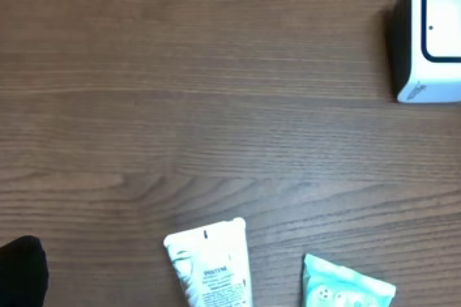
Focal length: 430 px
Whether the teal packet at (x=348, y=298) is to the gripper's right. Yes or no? yes
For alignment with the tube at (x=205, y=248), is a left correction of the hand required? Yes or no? yes
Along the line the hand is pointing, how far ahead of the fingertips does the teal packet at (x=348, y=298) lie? around 20.2cm
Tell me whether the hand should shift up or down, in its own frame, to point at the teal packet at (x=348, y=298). down
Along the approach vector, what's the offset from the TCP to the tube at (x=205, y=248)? around 21.9cm
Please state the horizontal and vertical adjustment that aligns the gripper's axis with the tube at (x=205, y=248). left by 5.0cm / down by 20.9cm
